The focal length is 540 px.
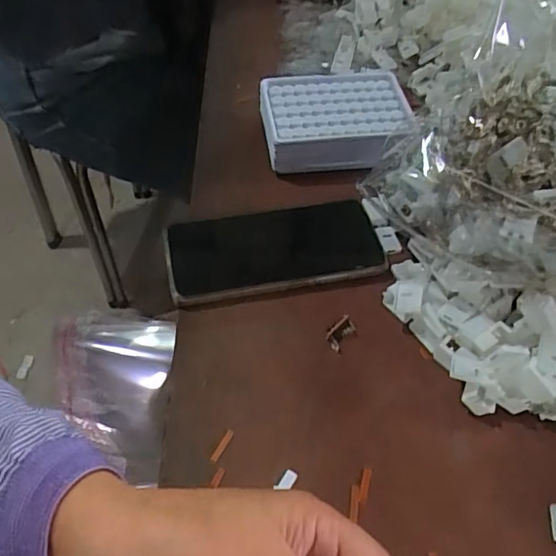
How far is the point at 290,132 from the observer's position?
48.1 cm

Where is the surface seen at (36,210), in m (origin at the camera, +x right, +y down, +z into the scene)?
(-0.637, -0.179, 1.425)

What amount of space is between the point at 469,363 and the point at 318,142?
0.230 meters

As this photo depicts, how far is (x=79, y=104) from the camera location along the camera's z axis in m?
0.800

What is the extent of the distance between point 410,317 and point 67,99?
648 mm

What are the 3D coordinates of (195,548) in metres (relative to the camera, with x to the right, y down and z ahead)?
(-0.033, 0.109, 0.217)

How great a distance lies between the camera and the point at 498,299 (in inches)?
15.67

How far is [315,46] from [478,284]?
0.384m

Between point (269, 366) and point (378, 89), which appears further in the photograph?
point (378, 89)

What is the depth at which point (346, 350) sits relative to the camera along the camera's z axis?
1.245ft

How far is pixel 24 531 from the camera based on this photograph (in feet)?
0.793

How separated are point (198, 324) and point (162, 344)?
1.625 feet

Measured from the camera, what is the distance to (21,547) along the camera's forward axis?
24.3 cm

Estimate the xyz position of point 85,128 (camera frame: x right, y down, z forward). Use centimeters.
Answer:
(-29.0, -22.6, 81.5)

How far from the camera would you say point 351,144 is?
19.03 inches

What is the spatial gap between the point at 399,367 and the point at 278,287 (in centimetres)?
10.5

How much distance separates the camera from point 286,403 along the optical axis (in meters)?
0.353

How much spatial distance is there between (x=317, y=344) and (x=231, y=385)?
6.7cm

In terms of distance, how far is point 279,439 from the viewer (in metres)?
0.340

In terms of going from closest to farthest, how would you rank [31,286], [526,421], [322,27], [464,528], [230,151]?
[464,528] < [526,421] < [230,151] < [322,27] < [31,286]

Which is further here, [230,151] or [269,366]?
[230,151]

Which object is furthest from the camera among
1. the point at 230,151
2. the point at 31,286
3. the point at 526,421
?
the point at 31,286
